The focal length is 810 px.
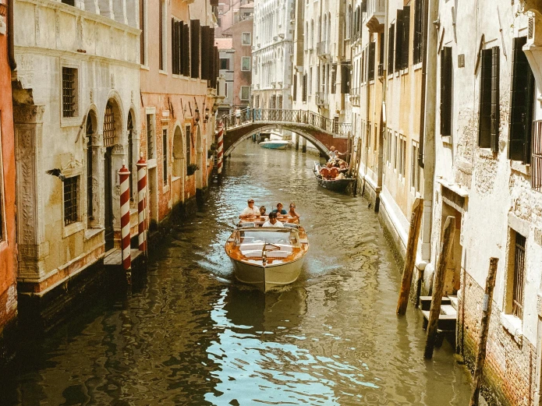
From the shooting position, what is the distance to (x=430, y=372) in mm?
10060

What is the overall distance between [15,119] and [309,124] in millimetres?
29703

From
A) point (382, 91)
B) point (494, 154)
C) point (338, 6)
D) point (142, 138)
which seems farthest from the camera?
point (338, 6)

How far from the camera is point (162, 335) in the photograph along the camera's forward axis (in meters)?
11.6

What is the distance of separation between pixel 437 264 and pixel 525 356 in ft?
8.84

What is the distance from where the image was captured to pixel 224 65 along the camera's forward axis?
6966 centimetres

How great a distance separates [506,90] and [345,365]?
13.6 ft

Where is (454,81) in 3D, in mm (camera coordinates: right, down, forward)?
(2728, -1811, 11968)

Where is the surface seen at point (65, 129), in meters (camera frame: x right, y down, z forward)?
(-3.02, -1.08, 11.89)

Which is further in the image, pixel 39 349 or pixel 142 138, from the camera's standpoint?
pixel 142 138

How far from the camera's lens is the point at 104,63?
1385 centimetres

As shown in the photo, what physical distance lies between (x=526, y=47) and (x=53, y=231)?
7052 millimetres

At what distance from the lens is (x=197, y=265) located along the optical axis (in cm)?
1645

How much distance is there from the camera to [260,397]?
9447mm

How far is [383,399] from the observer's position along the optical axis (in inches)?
369

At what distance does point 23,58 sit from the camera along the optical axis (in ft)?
34.1

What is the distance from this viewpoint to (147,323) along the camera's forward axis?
1216 centimetres

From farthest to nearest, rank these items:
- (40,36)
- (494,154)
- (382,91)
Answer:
(382,91) → (40,36) → (494,154)

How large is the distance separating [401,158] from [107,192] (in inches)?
288

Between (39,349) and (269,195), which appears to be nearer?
(39,349)

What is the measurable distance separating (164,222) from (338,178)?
1156cm

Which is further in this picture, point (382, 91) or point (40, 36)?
point (382, 91)

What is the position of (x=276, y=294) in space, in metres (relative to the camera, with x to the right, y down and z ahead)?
(0.10, 1.60, 14.13)
